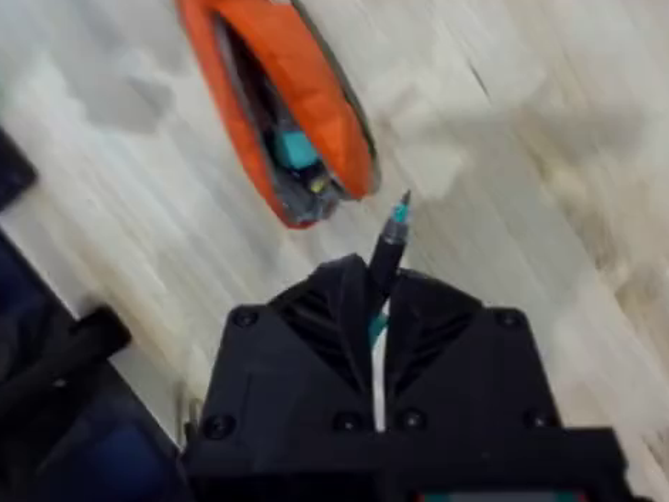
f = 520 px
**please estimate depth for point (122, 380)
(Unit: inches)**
From the viewpoint of this photo, point (122, 380) is 22.1 inches away.

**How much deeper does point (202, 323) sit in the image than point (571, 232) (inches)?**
The camera's distance to point (202, 323) is greater than its distance to point (571, 232) by 3.5 inches.

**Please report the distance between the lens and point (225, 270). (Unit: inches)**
The camera is separated from point (225, 270) by 19.7 inches.

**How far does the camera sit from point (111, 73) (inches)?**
The distance between the camera and point (111, 73) comes out to 18.4 inches.

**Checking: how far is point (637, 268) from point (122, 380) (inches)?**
The Euclidean distance from point (637, 268) to point (122, 380) measures 20.1 inches.

